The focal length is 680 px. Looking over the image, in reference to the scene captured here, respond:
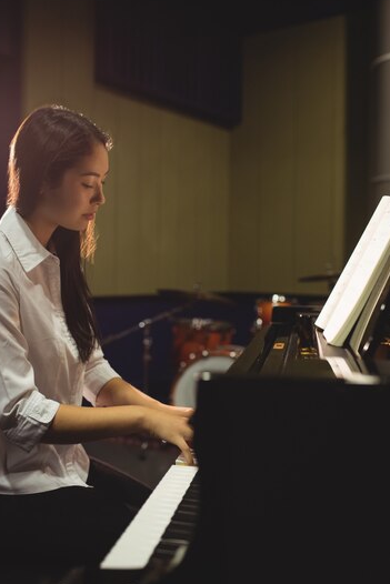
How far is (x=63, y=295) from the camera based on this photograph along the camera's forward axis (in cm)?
191

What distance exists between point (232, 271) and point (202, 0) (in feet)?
8.88

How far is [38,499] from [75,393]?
336 millimetres

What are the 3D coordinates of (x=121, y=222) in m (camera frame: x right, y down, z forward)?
(-0.65, -0.62, 6.05)

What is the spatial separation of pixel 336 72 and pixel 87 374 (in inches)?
213

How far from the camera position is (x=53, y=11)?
5.35 meters

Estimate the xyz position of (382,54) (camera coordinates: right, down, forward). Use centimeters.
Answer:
(149, -188, 539)

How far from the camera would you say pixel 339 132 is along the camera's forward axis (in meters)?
6.63

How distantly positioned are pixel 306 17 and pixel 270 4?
0.46 meters

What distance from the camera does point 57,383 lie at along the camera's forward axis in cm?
174

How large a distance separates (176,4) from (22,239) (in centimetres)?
513

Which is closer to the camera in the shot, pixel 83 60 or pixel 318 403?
pixel 318 403

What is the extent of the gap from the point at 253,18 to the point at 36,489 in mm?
6090

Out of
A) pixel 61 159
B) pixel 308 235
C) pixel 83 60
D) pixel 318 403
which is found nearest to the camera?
pixel 318 403

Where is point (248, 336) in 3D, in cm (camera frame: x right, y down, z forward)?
(54, 46, 693)

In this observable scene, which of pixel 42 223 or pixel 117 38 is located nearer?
pixel 42 223

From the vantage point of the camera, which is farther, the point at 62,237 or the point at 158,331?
the point at 158,331

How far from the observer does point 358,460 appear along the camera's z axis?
0.94 meters

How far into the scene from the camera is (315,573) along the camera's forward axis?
0.96 m

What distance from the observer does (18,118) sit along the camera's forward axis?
508 centimetres

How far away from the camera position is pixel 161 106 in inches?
253

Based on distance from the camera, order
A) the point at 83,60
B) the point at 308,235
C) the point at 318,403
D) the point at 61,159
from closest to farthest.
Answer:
1. the point at 318,403
2. the point at 61,159
3. the point at 83,60
4. the point at 308,235

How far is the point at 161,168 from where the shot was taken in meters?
6.47
